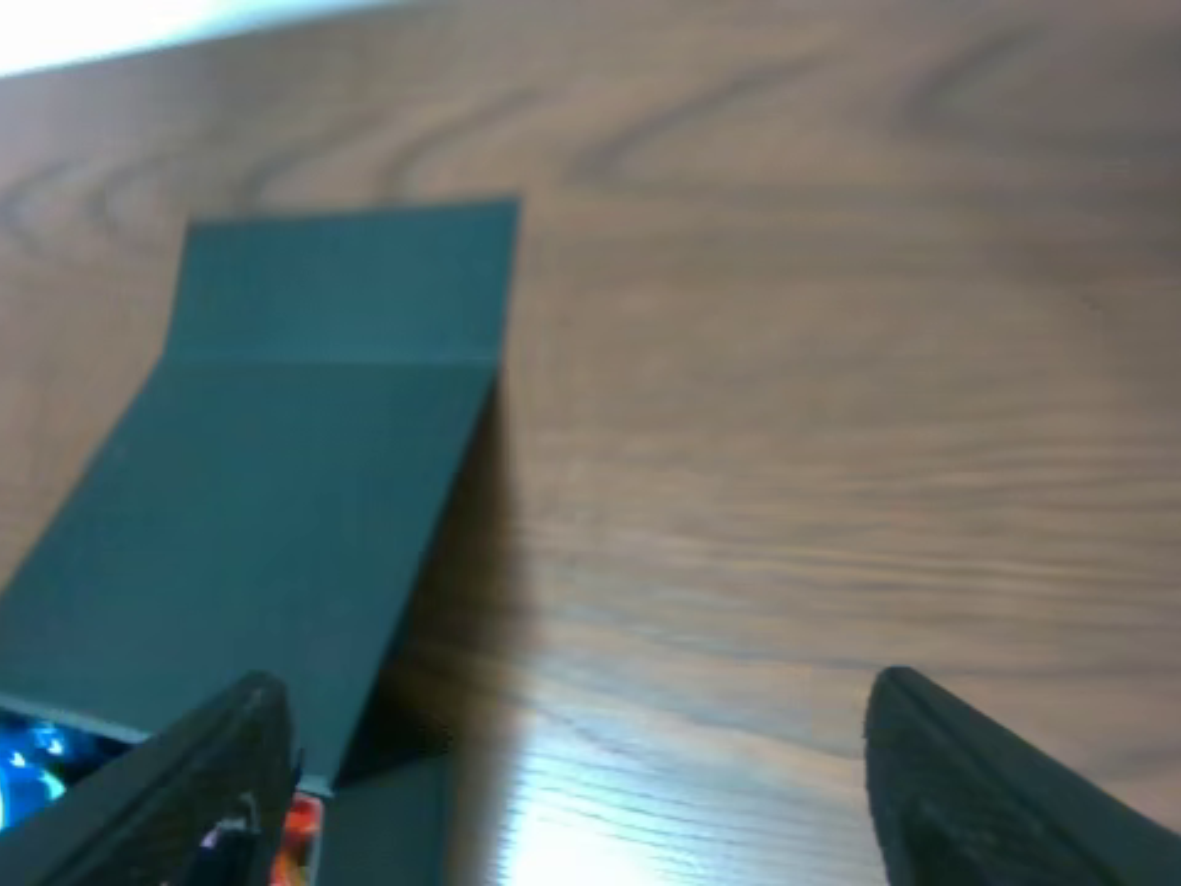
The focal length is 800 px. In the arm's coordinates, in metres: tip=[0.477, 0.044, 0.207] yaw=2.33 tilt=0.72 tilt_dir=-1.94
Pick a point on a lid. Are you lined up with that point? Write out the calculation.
Lid: at (222, 564)
Where the gripper would land if lowered vertically: (778, 652)
Error right in the image ~ -0.211 m
Error up in the image ~ 0.031 m
Image right, in the arm's axes = (cos(yaw), sin(yaw)) = (cos(2.33), sin(2.33)) = (-0.688, 0.725)
Image up, in the arm's axes = (-sin(yaw), cos(yaw)) = (-0.725, -0.688)
Move = error right * image right + error up * image up = -0.211 * (-0.688, 0.725) + 0.031 * (-0.725, -0.688) = (0.123, -0.174) m
New position = tip + move = (0.477, 0.044) + (0.123, -0.174) = (0.600, -0.130) m
Length of the move = sqrt(0.123**2 + (-0.174)**2) = 0.213 m
Lined up (within 0.02 m)? 0.213 >= 0.02, so no
